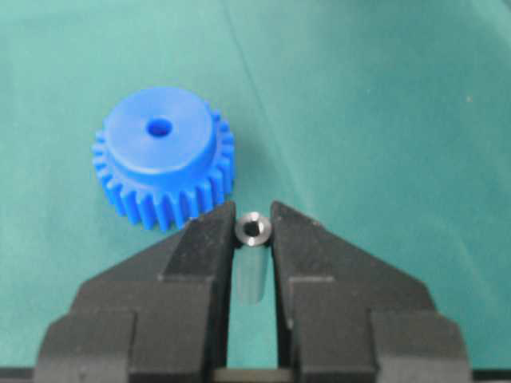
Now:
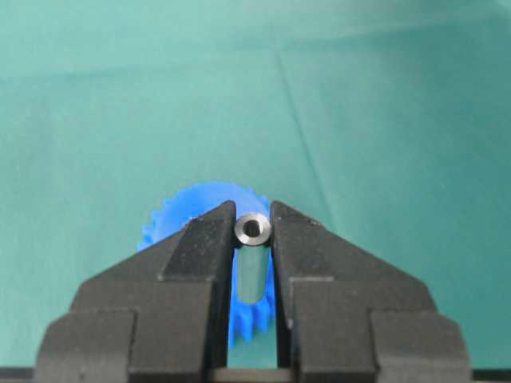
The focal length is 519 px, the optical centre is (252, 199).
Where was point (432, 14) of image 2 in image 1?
out of view
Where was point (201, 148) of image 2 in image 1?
[149, 74]
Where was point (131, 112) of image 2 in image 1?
[82, 46]
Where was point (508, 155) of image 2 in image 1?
[430, 64]
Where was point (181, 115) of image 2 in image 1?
[130, 47]
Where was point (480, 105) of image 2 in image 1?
[406, 23]
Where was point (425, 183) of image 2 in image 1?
[356, 91]
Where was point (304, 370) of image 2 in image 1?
on the gripper
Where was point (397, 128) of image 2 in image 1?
[330, 47]
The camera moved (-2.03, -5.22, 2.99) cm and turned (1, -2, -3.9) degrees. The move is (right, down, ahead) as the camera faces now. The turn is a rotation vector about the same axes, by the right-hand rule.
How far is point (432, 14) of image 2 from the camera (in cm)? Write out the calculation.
In image 1: out of view, so can't triangulate
Depth by eye ≈ 41.6 cm
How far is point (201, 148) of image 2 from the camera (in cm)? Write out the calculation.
In image 1: (149, 74)
Lens distortion: small
Without the rotation = (149, 74) rotated by (-1, 2, 3.9) degrees = (176, 78)
Disparity in y = 78 − 148 = -70 px
Pixels from centre = 78 − 199 = -121 px
Depth = (focal length × move down − pixels from centre × move ahead) / disparity = (519 × (-5.22) − (-121) × 2.99) / (-70) = (-2709.18 − (-361.79)) / (-70) = -2347.39 / (-70) = 33.5 cm
